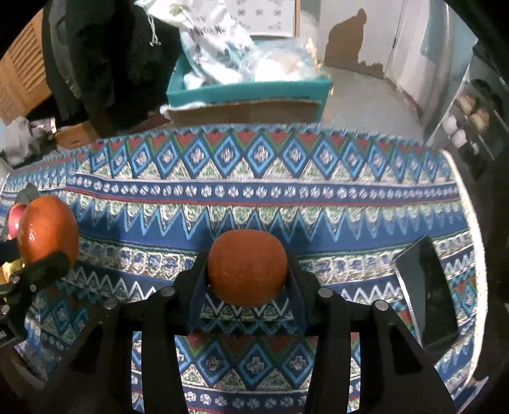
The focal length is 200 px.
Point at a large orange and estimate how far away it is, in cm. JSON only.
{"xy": [248, 266], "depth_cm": 9.0}
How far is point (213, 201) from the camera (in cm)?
19.5
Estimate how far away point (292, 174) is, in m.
0.197
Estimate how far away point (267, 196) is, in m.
0.195
